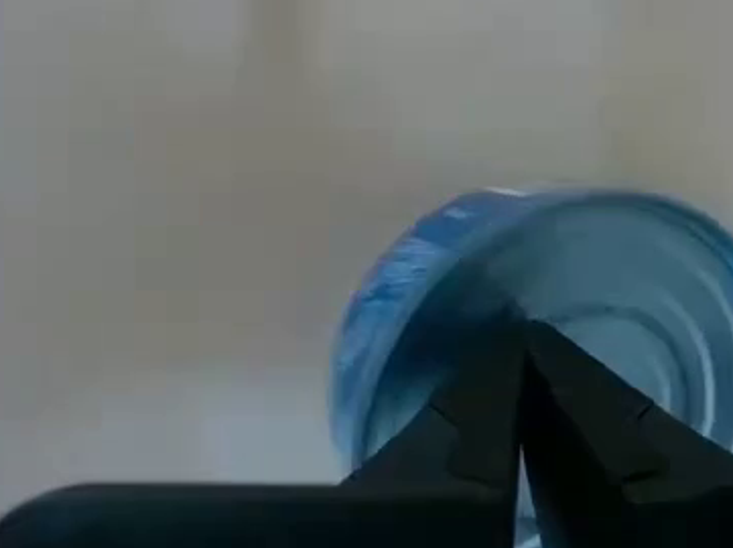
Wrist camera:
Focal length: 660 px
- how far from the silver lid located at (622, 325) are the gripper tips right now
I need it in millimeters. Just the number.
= 17
